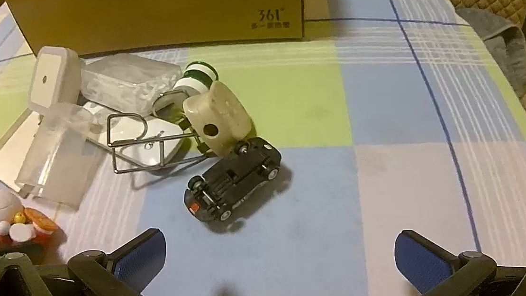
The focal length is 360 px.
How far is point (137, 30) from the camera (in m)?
0.33
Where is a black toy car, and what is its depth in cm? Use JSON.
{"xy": [211, 197], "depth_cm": 21.1}
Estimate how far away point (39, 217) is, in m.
0.21
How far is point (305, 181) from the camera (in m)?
0.24
